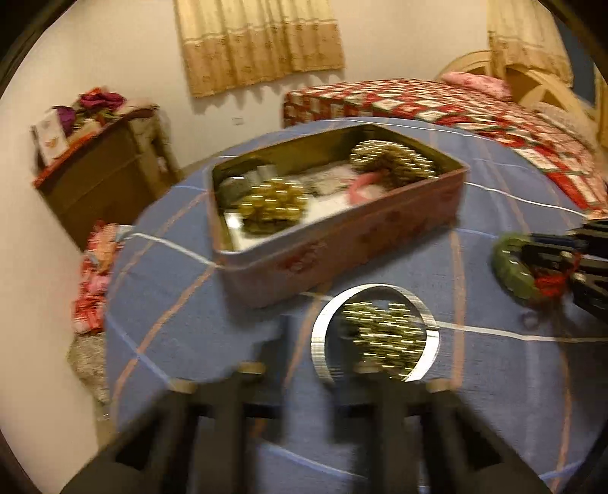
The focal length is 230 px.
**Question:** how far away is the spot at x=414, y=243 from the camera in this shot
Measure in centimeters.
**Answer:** 16.2 centimeters.

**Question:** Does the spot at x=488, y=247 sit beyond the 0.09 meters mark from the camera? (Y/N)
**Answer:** Y.

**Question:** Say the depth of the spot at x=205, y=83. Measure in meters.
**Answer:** 1.412 meters.

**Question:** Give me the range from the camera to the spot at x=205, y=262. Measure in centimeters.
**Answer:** 17.7 centimeters.

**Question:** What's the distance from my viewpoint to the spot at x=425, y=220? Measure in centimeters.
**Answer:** 15.7 centimeters.

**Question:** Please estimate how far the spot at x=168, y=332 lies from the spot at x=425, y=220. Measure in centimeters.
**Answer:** 19.8 centimeters.

